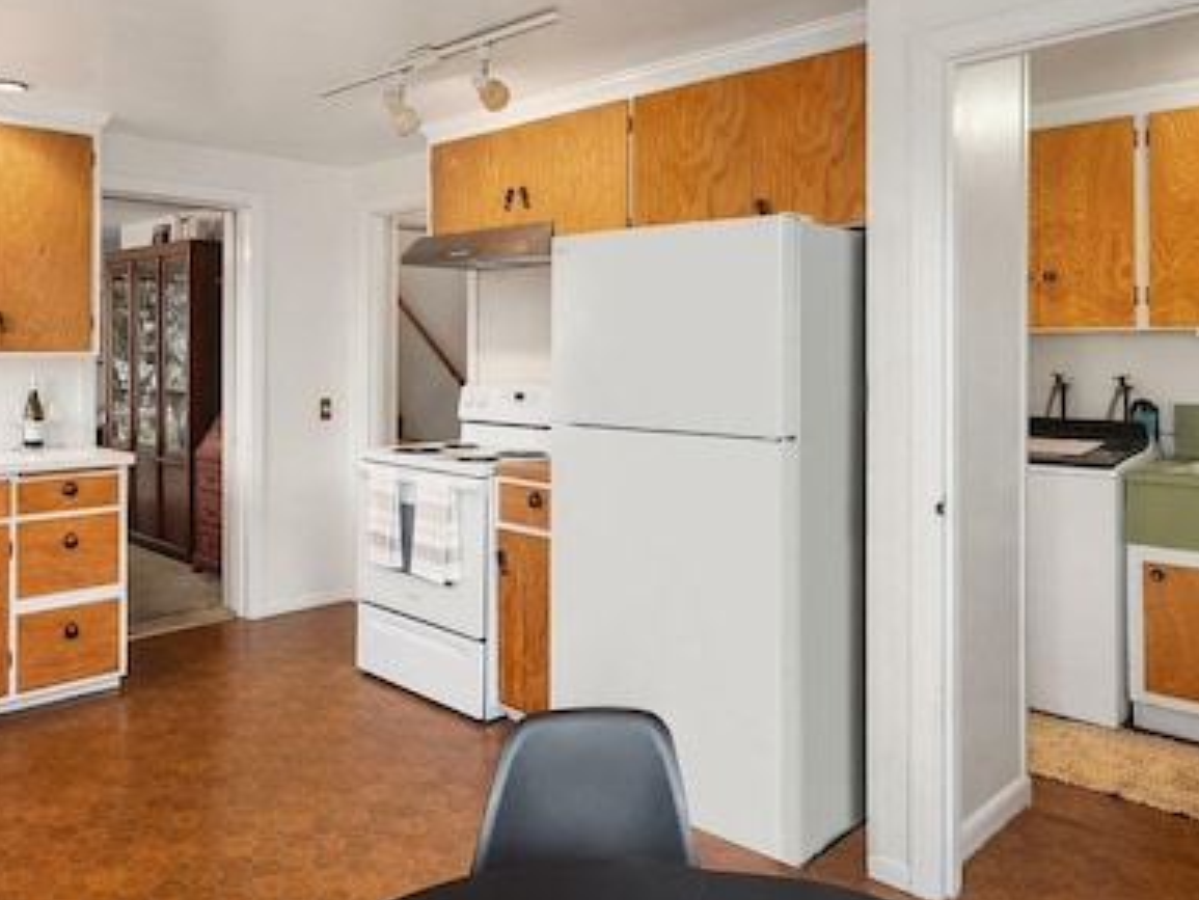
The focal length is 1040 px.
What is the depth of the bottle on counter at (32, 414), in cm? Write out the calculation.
Opposite edges: (34, 386), (34, 449)
Real size ~ 26.8 cm
Apparent size = 449 - 386 = 63 px
Depth = focal length * real size / apparent size = 1040 * 26.8 / 63 = 442.4 cm
